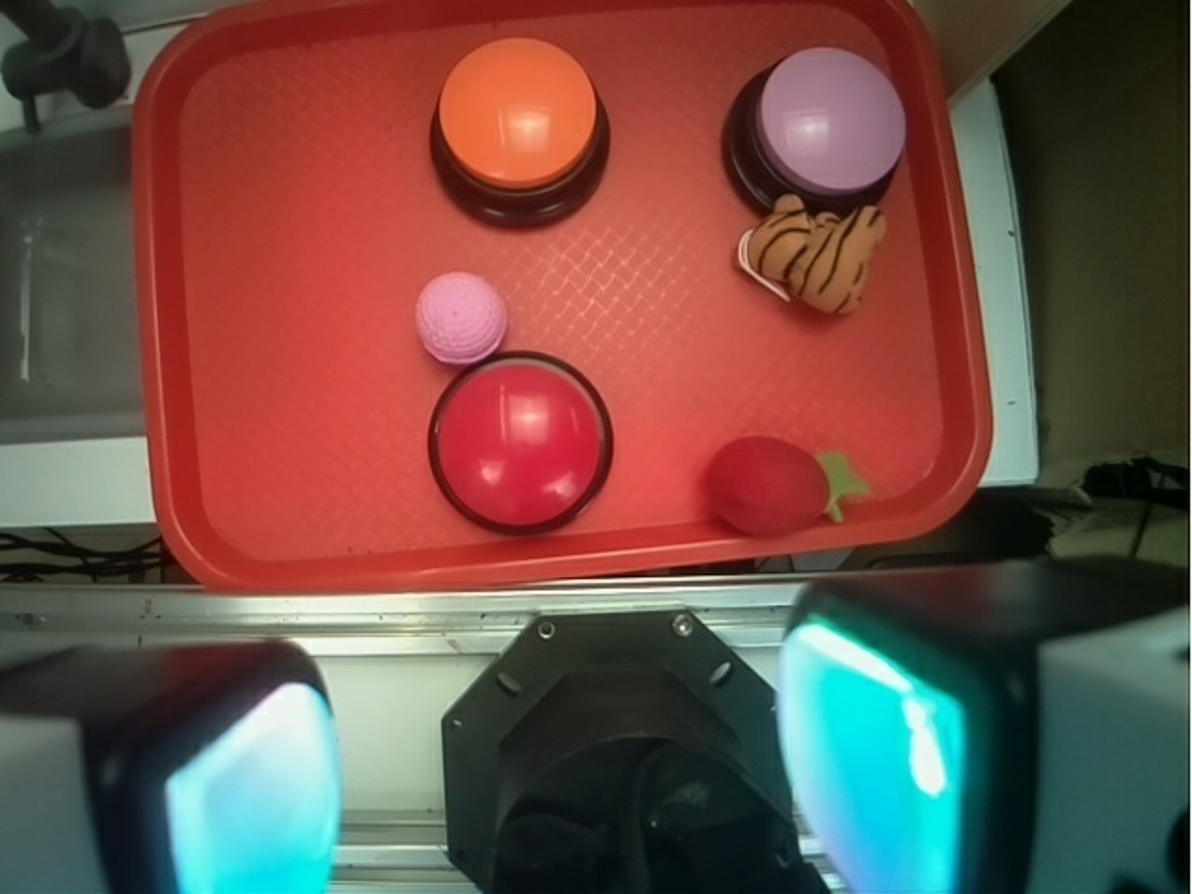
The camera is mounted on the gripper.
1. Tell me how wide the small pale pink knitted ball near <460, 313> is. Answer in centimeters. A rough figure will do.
That'd be about 4 cm.
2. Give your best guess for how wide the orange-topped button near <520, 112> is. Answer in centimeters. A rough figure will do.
Around 7 cm across.
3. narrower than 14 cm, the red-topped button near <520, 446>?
Yes
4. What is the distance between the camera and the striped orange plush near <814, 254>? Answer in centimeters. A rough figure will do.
Around 28 cm.
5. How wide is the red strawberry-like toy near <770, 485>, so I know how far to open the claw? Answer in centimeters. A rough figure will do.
The red strawberry-like toy near <770, 485>: about 4 cm.
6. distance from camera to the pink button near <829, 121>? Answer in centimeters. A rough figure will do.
28 cm, roughly.
